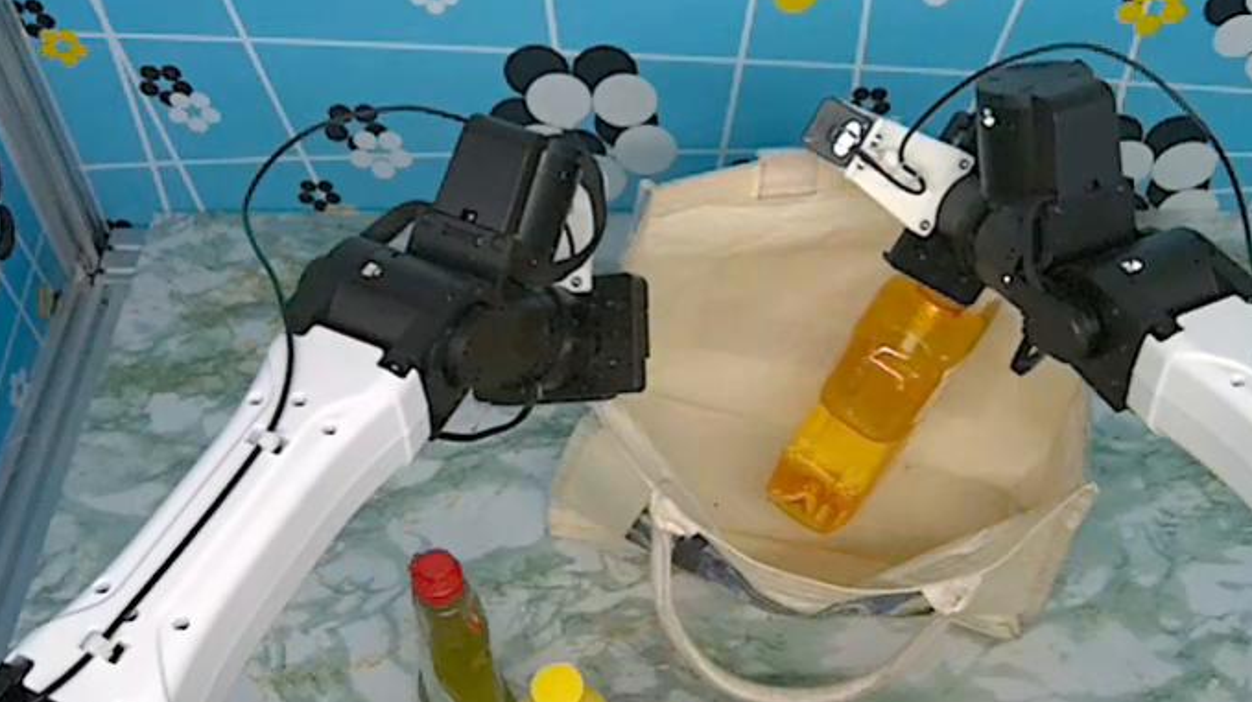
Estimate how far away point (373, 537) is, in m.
1.04
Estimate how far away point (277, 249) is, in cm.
122.0
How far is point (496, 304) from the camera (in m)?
0.60
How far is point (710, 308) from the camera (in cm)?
99.8
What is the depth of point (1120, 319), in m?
0.61
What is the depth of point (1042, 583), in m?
0.88
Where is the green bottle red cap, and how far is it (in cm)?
(467, 701), 81.9 cm
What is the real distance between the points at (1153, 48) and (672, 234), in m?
0.50
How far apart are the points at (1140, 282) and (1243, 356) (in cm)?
5.9
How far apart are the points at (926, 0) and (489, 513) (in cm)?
53.6
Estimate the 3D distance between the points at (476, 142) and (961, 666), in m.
0.56
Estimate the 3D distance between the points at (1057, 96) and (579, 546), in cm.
52.7
